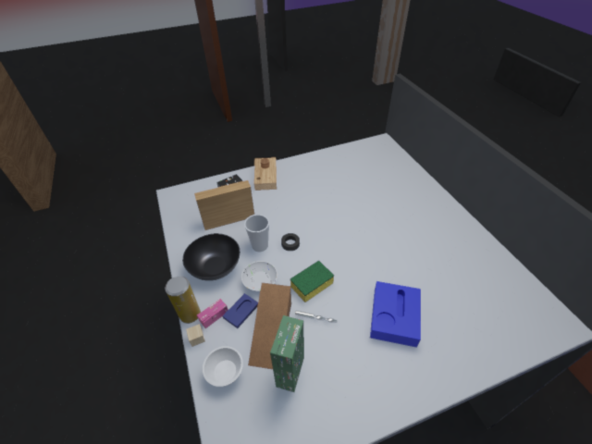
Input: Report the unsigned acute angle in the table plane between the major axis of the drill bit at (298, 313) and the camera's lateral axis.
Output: 14°
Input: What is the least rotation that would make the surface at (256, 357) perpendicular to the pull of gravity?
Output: 25°
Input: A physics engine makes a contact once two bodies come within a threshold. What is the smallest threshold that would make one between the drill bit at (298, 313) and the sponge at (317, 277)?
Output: 1.2 inches
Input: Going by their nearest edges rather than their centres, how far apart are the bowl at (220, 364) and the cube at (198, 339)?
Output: 2.0 inches
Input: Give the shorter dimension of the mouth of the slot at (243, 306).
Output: 1.0 inches
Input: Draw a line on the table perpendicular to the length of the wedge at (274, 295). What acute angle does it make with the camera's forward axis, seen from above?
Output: 81°
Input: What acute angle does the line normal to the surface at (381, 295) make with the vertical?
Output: 0°
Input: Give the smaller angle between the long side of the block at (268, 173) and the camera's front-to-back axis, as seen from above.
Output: 2°
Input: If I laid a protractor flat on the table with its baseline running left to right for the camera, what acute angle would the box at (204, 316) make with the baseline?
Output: 43°
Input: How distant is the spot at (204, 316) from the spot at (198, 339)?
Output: 2.2 inches
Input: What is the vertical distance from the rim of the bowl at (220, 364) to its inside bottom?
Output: 1.2 inches
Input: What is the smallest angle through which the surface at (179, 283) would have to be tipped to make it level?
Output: 0°
